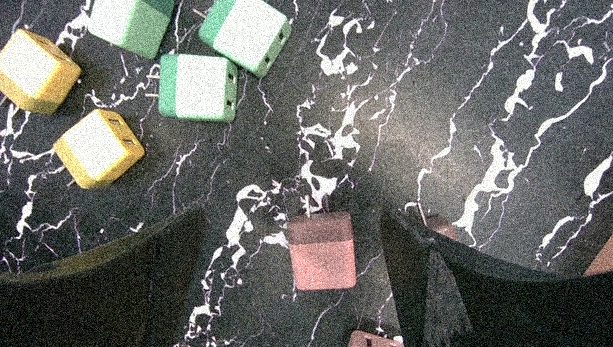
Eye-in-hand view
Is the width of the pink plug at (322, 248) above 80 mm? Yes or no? no
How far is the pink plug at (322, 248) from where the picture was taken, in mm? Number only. 197
